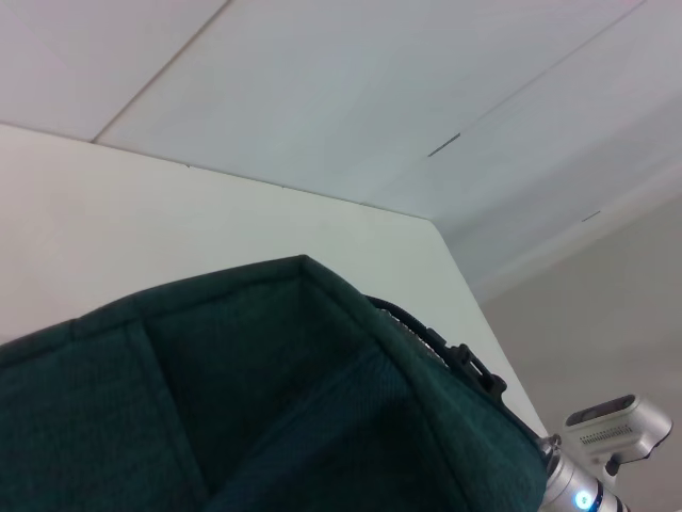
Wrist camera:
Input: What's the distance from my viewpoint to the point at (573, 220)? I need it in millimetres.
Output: around 1260 mm
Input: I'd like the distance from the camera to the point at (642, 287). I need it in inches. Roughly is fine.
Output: around 59 in
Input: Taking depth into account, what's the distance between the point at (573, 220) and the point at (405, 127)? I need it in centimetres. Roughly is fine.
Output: around 73 cm
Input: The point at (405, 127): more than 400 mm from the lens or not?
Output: yes
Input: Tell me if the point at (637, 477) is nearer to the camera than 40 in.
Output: no
